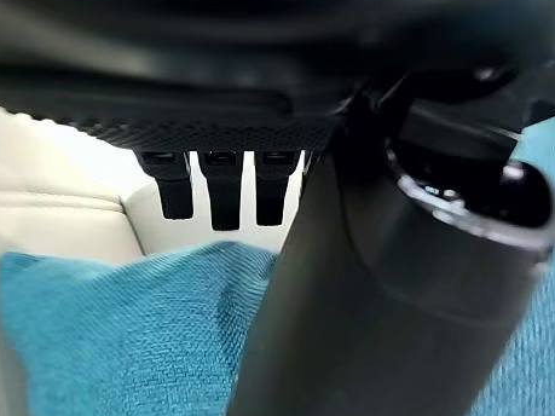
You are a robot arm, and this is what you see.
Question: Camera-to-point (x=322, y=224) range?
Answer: 7.3 cm

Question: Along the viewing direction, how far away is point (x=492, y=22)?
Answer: 4.8 cm

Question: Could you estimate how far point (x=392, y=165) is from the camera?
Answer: 6.1 cm

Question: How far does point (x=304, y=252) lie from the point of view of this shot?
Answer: 7.7 cm

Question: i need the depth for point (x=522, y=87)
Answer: 6.2 cm

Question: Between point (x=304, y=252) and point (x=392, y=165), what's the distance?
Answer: 2.7 cm

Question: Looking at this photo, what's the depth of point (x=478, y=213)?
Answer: 6.5 cm

